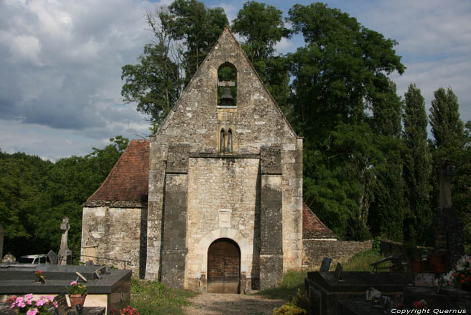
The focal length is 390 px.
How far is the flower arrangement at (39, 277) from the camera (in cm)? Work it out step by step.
Edges: (38, 269), (41, 283)
True span ≈ 29.0 cm
Span in pixels = sqrt((41 - 38)^2 + (283 - 269)^2) = 14 px
Distance = focal length * true span / span in pixels = 390 * 29.0 / 14 = 807.9 cm
